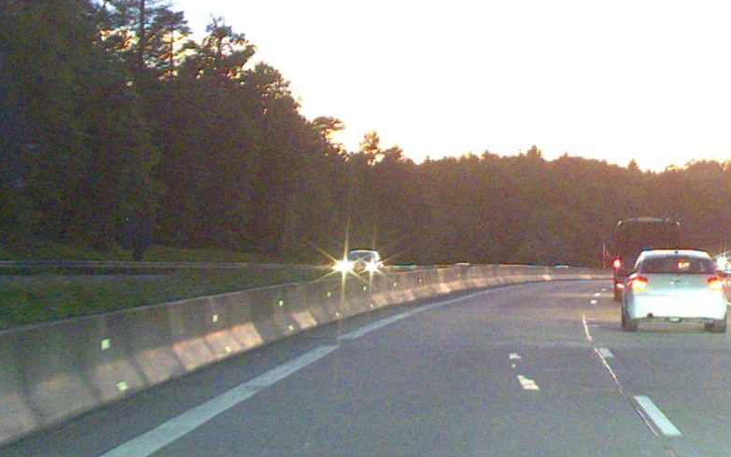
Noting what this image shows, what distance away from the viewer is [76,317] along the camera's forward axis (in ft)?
86.9

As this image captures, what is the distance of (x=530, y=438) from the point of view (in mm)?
22317

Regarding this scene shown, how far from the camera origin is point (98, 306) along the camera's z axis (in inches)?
1093

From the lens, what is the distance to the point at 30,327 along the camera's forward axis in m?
24.1

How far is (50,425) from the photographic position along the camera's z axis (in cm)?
2319

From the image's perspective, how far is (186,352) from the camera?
108 feet

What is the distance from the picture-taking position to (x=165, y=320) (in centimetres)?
3235

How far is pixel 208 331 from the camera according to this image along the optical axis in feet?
118

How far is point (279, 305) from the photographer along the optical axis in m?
45.9
